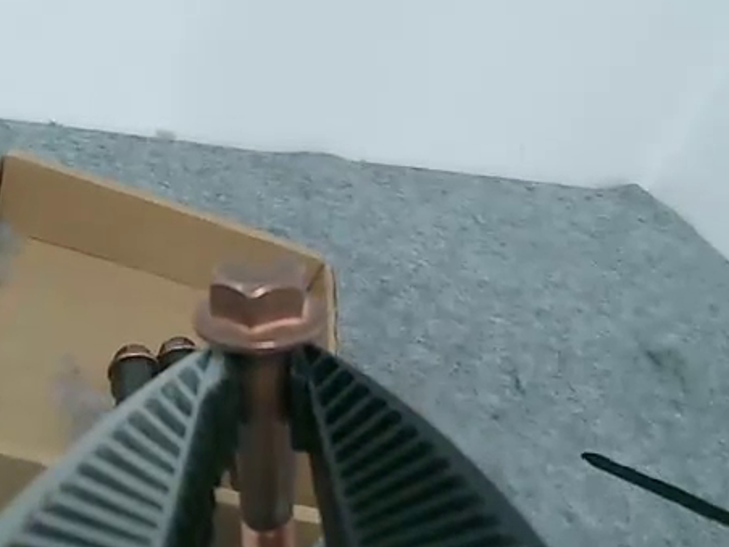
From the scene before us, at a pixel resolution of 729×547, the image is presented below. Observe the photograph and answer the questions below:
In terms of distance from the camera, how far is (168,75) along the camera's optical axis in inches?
18.34

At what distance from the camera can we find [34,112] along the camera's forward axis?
0.447 m

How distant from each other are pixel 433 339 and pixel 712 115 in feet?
1.475

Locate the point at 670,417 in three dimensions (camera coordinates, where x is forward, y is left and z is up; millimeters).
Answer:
(473, -192, -91)

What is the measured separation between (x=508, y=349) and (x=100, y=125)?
0.990 feet

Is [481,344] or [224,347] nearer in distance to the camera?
[224,347]

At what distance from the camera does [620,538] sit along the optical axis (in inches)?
14.62

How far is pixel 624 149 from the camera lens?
70.4cm

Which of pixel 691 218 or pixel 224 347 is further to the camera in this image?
pixel 691 218

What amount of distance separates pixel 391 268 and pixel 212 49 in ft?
0.606

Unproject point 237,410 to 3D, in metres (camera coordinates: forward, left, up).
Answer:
(0.118, 0.021, -0.022)

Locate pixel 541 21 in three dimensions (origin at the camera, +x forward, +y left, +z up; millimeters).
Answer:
(563, -133, 190)

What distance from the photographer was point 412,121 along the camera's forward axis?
1.879 ft

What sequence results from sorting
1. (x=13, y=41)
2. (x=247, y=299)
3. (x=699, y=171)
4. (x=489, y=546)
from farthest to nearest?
(x=699, y=171) > (x=13, y=41) > (x=247, y=299) > (x=489, y=546)

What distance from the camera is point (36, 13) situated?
0.410 meters

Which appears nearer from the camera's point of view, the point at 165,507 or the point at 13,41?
the point at 165,507

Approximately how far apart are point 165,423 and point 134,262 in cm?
29.6

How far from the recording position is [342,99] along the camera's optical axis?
533 millimetres

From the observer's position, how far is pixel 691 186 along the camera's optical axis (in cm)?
75.1

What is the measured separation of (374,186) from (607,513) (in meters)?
0.295

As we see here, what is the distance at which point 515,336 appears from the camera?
0.481 meters

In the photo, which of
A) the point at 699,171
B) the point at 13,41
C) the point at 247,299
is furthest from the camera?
the point at 699,171

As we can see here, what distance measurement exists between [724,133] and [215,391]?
72.7 cm
